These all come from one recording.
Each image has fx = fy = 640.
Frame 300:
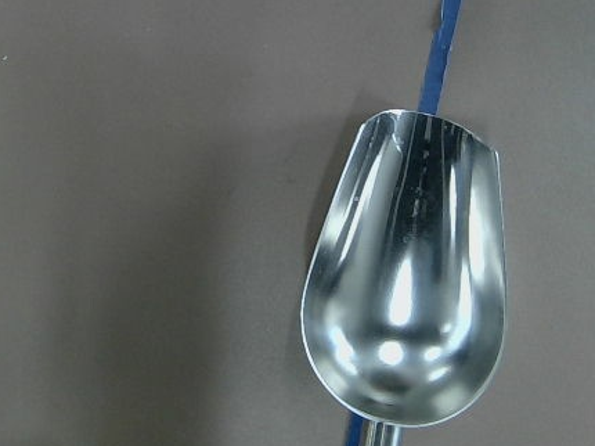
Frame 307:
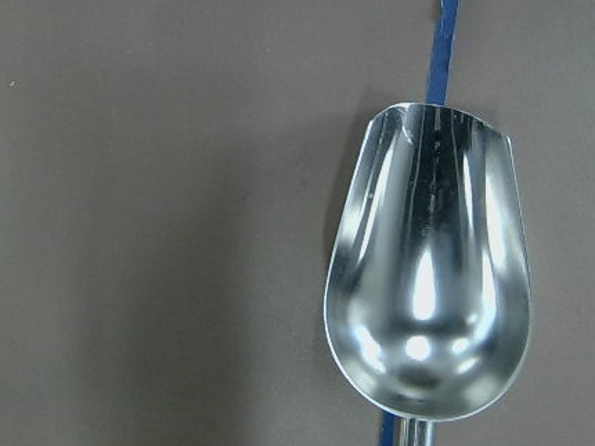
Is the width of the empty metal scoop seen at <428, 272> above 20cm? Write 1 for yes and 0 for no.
0
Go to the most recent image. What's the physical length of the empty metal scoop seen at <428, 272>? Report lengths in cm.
Roughly 15.2cm at its longest.
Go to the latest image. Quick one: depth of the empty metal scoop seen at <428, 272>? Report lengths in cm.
31.3cm or so.
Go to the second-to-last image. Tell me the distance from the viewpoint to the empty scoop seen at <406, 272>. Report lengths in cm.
Its depth is about 31.5cm.
